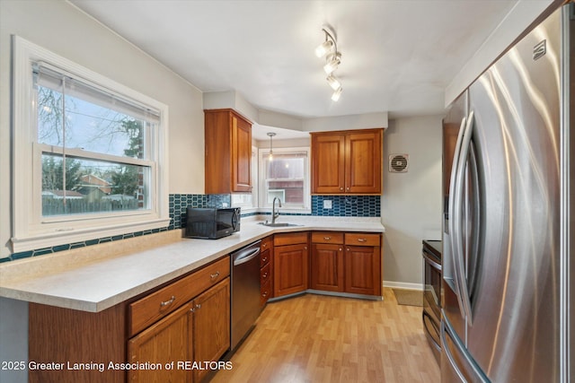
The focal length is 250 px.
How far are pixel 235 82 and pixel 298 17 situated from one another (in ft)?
3.66

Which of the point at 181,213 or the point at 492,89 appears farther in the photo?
the point at 181,213

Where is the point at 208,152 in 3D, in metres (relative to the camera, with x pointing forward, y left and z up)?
(2.73, 0.86, 0.43)

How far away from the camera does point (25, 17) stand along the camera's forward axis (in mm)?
1240

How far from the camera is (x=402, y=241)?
357 centimetres

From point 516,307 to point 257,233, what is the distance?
7.01ft

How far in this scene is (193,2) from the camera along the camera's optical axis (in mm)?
1402

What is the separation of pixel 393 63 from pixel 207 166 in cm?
203

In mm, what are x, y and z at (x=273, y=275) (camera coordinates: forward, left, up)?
(3020, 168, -1022)

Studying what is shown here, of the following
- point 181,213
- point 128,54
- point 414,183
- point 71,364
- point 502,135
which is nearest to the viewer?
point 502,135

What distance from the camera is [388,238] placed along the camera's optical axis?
3.61 meters

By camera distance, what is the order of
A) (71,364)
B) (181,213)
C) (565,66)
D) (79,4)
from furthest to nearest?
(181,213) → (79,4) → (71,364) → (565,66)

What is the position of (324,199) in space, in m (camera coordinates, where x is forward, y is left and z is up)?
(3.81, -0.57, -0.12)

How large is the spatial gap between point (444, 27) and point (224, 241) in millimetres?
2228

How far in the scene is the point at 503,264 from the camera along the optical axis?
2.39ft

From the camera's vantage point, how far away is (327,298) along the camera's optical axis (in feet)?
10.5

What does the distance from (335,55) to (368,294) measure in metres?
2.72

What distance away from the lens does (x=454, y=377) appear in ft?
3.55

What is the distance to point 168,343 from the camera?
1.34 metres

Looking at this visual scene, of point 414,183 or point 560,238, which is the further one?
point 414,183

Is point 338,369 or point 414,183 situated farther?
point 414,183

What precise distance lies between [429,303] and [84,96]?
118 inches

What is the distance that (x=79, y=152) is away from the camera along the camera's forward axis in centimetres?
153
